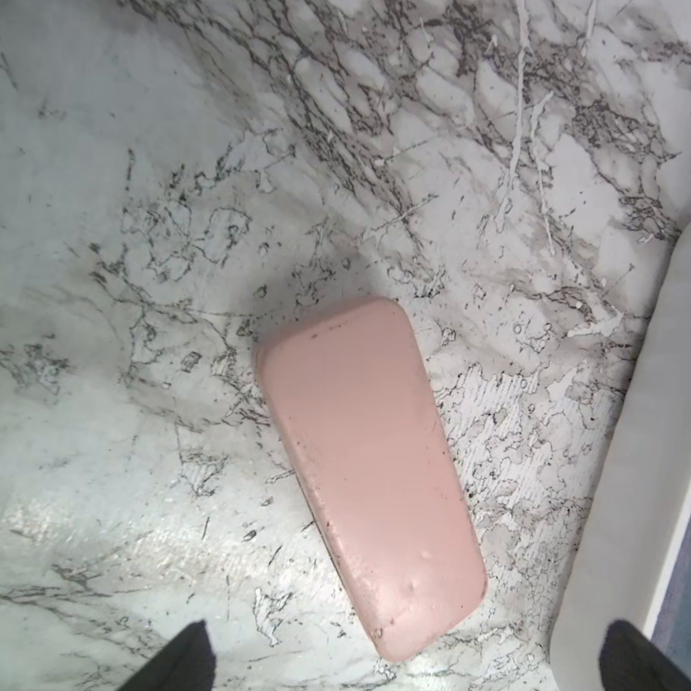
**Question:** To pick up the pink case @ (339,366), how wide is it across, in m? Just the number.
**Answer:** 0.067

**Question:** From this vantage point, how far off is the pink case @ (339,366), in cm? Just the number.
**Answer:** 17.8

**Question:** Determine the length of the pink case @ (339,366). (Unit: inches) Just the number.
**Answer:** 6.3

